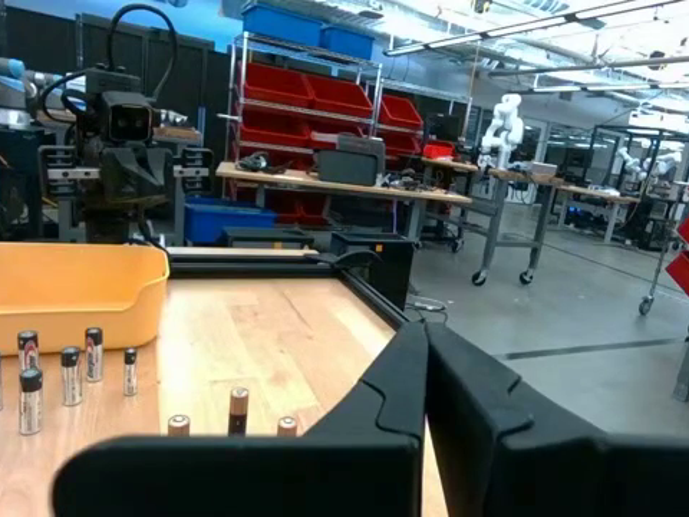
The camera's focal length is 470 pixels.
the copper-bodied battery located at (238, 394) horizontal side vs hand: left
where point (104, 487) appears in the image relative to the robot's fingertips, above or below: below
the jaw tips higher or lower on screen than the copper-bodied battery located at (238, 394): higher
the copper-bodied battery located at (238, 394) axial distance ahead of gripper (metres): 0.20
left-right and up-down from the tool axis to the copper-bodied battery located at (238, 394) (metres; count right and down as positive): [-0.12, 0.17]
